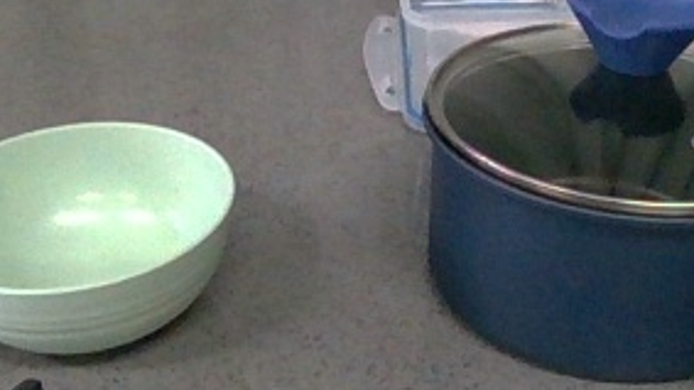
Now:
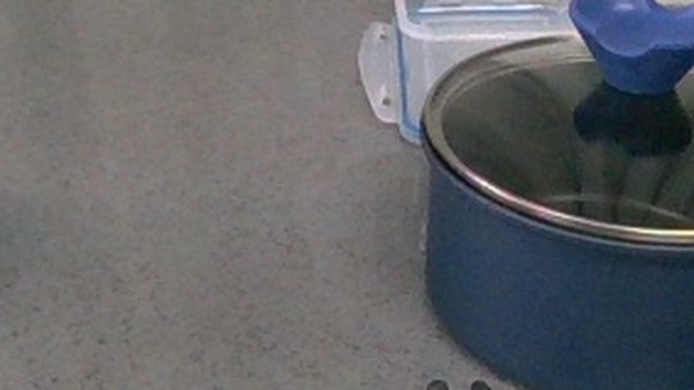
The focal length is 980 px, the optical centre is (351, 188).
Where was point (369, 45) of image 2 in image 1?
[373, 37]
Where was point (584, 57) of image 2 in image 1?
[582, 43]
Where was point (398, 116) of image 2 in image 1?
[402, 104]
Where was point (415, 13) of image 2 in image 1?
[419, 5]
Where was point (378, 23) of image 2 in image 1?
[383, 16]
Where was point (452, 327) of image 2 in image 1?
[453, 302]
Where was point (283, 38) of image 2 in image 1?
[289, 30]
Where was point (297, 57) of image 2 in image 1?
[304, 49]
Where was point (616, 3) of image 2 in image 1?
out of view
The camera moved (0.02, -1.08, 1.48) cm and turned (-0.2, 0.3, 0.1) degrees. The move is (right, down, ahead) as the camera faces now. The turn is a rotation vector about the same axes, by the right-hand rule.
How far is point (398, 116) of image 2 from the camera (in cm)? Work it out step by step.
Same point in image 1: (402, 104)
Lens distortion: small
Without the rotation = (402, 104) rotated by (0.2, -0.3, -0.1) degrees = (397, 100)
Shift in y = 100 - 116 = -16 px
Pixels from centre = 100 - 188 = -88 px
Depth = (focal length · move down - pixels from centre · move ahead) / shift = (980 · (-1.08) - (-88) · 1.48) / (-16) = (-1058.4 - (-130.24)) / (-16) = -928.16 / (-16) = 58.0 cm
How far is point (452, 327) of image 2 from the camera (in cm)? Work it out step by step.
Same point in image 1: (453, 302)
Lens distortion: small
Without the rotation = (453, 302) rotated by (0.2, -0.3, -0.1) degrees = (448, 298)
Shift in y = 298 - 327 = -29 px
Pixels from centre = 298 - 188 = 110 px
Depth = (focal length · move down - pixels from centre · move ahead) / shift = (980 · (-1.08) - 110 · 1.48) / (-29) = (-1058.4 - 162.8) / (-29) = -1221.2 / (-29) = 42.1 cm
